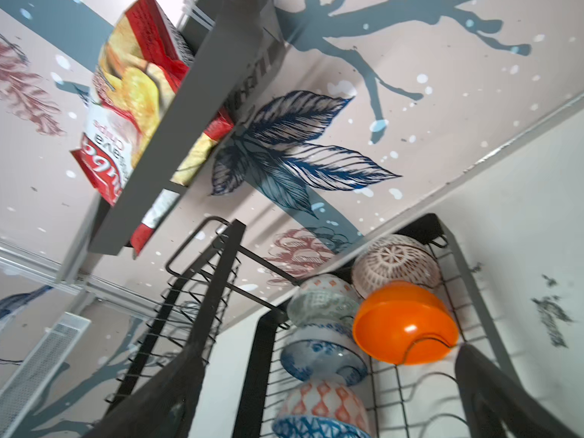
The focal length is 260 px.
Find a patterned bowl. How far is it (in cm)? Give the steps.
Location: (396, 259)
Edges: (352, 269), (435, 260)
Size in the image = sqrt((435 - 352)^2 + (269 - 260)^2) = 83 px
Real size ≈ 10.7 cm
Depth = focal length * real size / size in the image = 260 * 10.7 / 83 = 33.5 cm
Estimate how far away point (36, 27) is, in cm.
35.2
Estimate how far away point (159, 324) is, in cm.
39.7
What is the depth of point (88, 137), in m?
0.33
